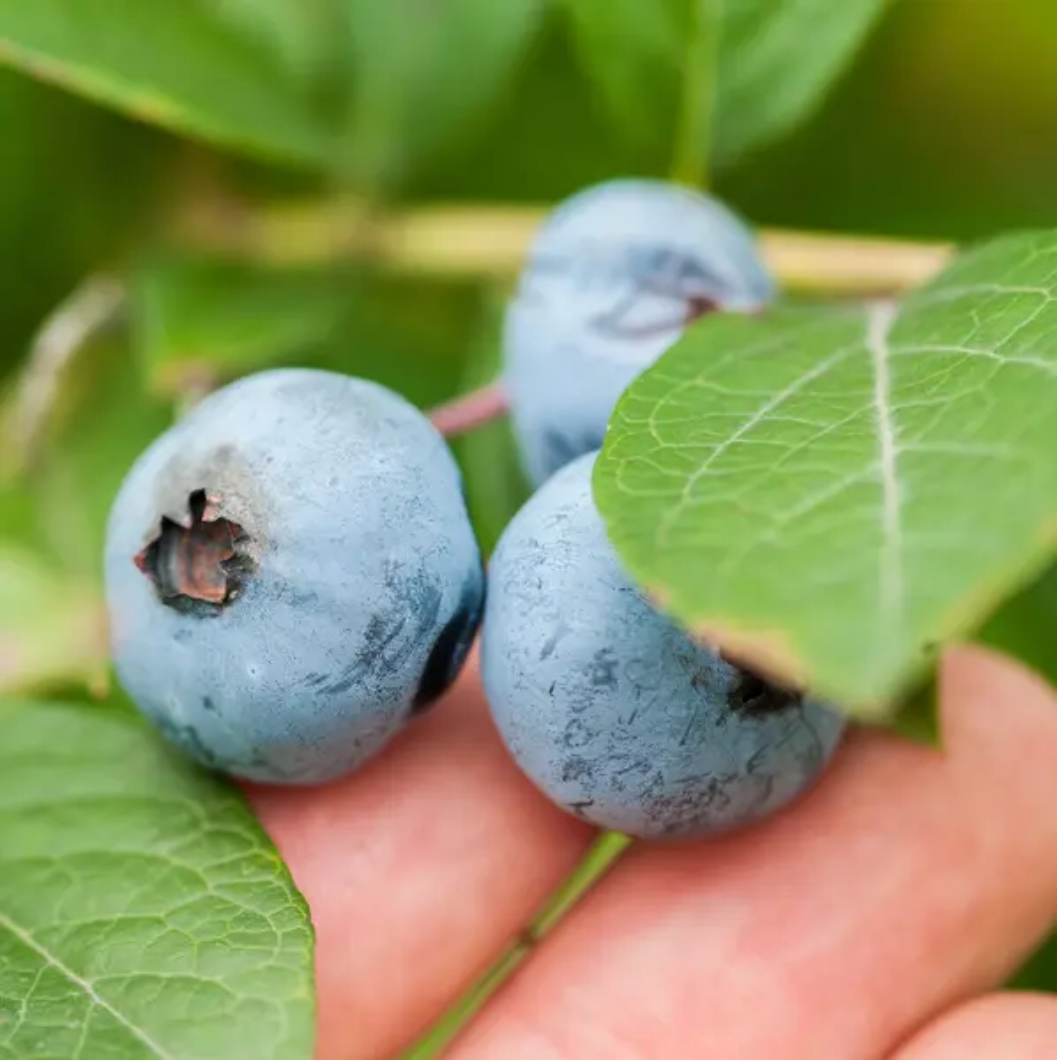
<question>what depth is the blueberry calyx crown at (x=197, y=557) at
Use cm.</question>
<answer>8 cm.</answer>
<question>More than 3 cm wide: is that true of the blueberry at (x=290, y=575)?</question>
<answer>No.</answer>
